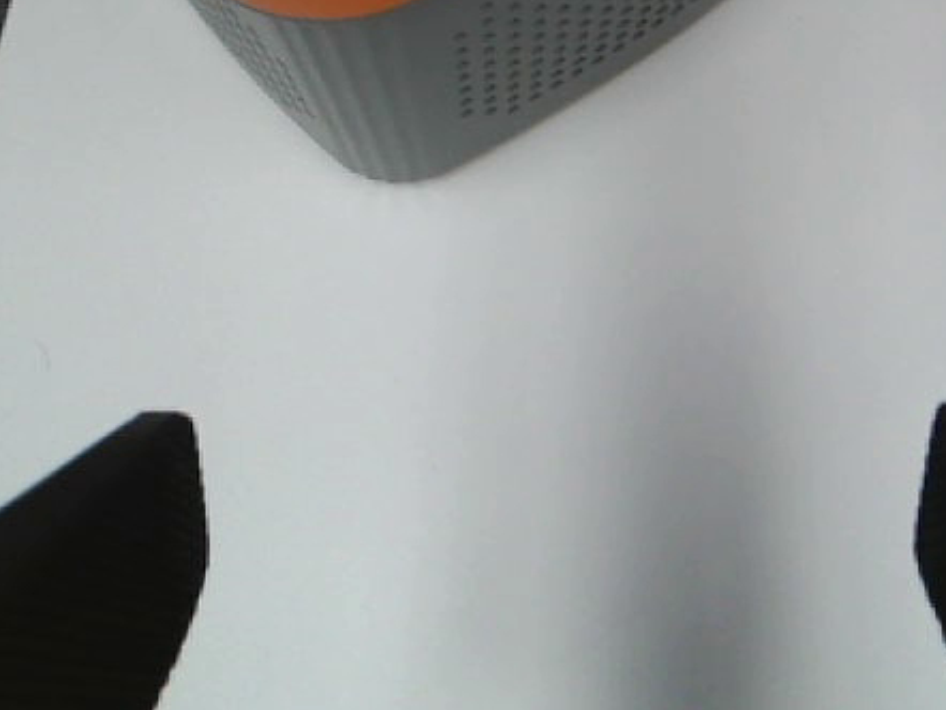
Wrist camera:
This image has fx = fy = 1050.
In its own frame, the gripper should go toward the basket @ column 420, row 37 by 0.04m left and 0.01m up.
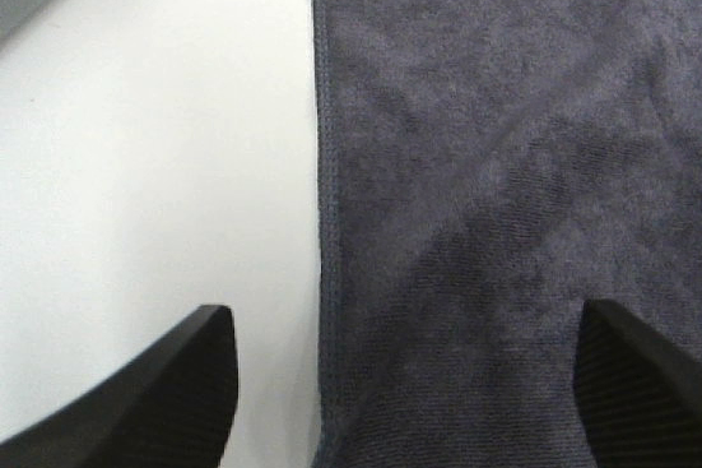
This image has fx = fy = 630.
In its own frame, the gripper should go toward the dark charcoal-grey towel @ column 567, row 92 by 0.07m right and 0.02m up.
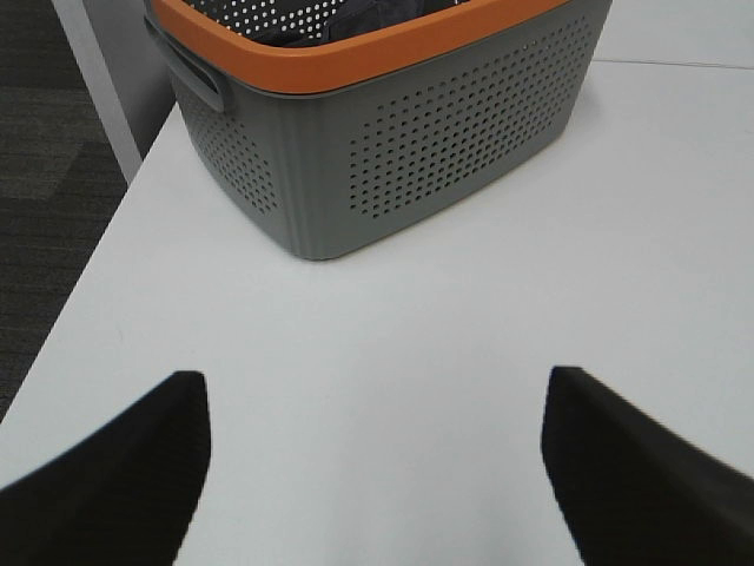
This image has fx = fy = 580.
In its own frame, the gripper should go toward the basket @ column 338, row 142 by 0.02m left and 0.01m up.
